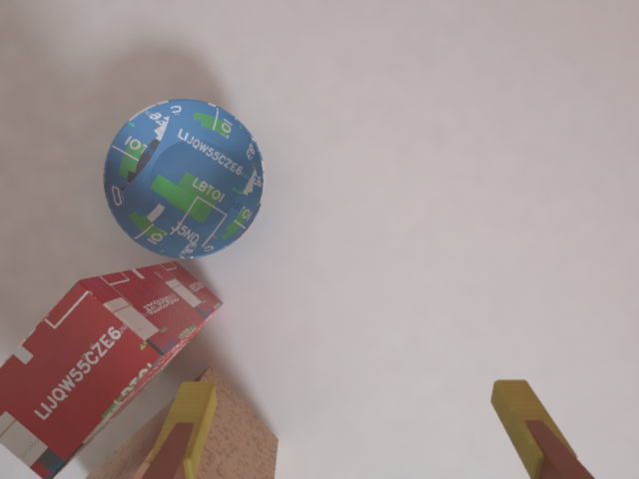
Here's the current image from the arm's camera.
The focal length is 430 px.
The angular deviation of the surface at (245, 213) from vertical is 40°.
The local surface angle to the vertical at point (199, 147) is 90°.
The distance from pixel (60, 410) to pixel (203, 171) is 6 inches.
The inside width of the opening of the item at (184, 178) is 4 inches.
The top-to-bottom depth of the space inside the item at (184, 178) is 1 inch.
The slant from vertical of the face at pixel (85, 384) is 90°.
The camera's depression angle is 87°.
